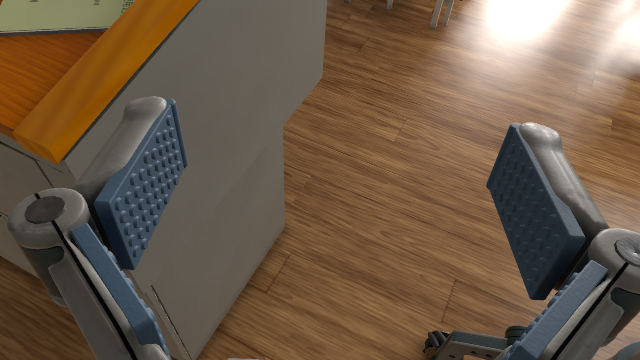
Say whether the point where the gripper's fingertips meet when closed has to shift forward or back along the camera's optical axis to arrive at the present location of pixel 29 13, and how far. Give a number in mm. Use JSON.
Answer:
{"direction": "forward", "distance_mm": 380}

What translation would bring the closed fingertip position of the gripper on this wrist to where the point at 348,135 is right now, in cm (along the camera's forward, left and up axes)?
(171.0, -11.3, 17.5)

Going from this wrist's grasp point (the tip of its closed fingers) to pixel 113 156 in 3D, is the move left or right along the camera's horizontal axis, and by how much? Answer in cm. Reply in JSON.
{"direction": "left", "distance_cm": 5.6}

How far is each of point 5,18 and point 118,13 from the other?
12.4 cm

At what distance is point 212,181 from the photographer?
2.231ft

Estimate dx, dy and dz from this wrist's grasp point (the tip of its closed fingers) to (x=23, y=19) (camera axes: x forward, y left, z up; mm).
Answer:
(372, 347, 173)

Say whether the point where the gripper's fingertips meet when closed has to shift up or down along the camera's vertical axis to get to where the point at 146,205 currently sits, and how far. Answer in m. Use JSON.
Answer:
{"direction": "down", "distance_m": 0.018}

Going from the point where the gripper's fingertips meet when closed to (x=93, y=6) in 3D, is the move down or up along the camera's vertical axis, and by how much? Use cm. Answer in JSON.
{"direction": "up", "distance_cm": 19.8}

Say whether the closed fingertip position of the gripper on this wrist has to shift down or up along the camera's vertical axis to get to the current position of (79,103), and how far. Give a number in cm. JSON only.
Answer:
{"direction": "up", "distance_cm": 5.8}

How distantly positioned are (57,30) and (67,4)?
2.15 inches

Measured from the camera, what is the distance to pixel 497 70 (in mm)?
2190

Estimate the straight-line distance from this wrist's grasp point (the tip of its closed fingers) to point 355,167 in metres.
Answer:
1.60

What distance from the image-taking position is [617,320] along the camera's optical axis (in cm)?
8.9

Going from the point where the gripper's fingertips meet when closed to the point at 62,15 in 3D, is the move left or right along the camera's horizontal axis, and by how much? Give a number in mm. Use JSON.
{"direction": "left", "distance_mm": 308}

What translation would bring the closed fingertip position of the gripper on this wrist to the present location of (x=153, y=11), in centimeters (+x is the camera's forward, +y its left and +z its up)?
(31.9, 17.7, 16.2)

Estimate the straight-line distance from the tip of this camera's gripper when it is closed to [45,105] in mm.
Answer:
377

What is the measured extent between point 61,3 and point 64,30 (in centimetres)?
5.9

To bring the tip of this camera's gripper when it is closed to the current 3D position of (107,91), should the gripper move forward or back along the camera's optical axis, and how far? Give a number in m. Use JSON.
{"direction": "forward", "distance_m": 0.282}

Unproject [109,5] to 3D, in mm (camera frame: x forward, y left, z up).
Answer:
(535, 256, 212)

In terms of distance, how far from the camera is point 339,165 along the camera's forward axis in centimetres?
173.6
